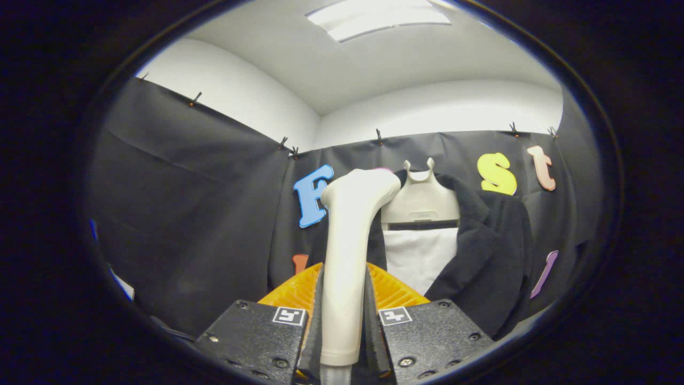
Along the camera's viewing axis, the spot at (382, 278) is 11 centimetres out.
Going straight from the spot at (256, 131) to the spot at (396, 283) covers 103 centimetres.
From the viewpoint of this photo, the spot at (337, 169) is 92 centimetres away.
